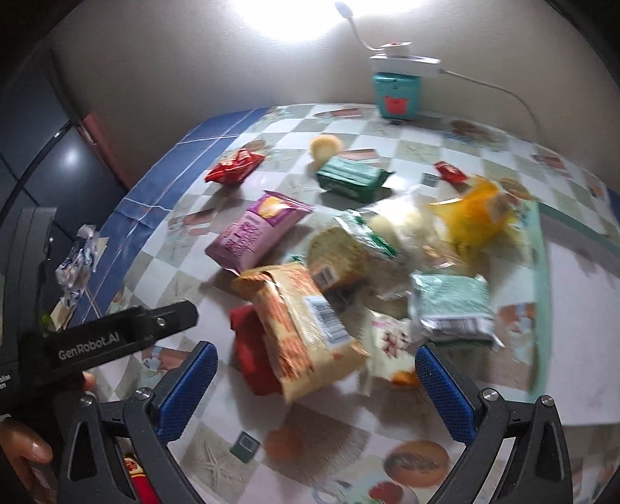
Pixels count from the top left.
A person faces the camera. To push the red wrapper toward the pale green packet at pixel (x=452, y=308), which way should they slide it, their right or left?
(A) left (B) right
(A)
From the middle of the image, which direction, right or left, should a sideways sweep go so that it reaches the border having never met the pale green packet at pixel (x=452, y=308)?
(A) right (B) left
(B)
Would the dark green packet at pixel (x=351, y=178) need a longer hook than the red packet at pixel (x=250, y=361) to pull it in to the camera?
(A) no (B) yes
(B)
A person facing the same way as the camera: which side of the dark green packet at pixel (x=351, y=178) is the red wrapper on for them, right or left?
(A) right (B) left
(B)
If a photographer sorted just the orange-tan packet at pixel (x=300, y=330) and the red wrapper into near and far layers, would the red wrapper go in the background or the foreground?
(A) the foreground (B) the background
(B)
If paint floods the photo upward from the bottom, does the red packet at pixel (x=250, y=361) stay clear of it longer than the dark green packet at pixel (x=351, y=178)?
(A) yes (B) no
(B)
